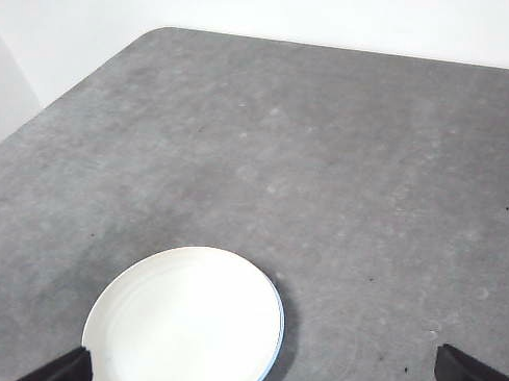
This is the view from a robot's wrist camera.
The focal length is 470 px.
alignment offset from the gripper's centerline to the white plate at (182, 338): 8.6 cm left, 19.8 cm down
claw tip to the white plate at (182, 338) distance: 39.0 cm
